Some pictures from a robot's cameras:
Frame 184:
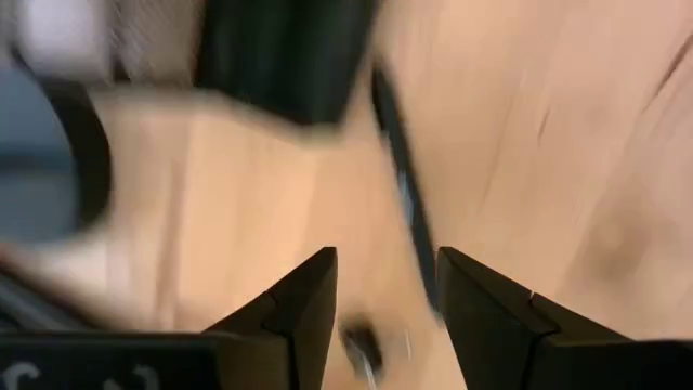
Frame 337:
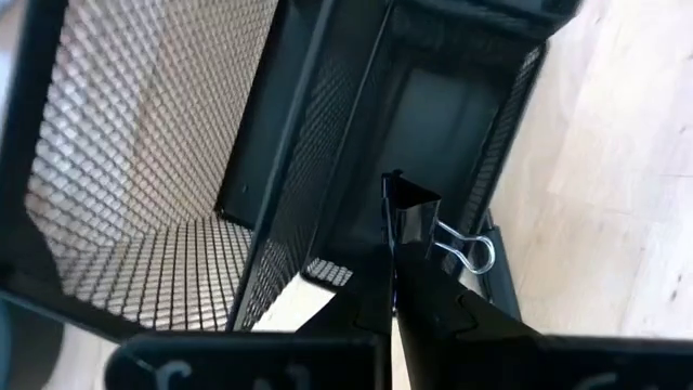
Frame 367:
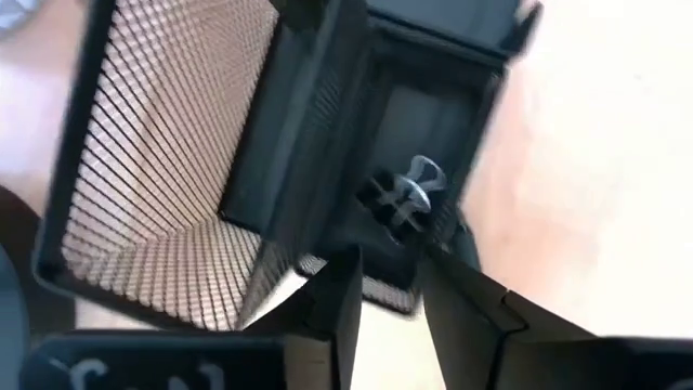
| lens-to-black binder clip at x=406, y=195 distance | 16.4 cm. |
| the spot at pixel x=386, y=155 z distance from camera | 17.0 cm. |
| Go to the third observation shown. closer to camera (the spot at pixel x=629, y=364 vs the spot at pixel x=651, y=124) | The spot at pixel x=629, y=364. |
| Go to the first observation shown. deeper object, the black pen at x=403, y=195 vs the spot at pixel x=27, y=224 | The spot at pixel x=27, y=224. |
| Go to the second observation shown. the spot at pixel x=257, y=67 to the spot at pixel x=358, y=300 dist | 13.1 cm. |
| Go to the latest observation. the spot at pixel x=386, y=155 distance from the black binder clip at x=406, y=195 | 2.2 cm. |
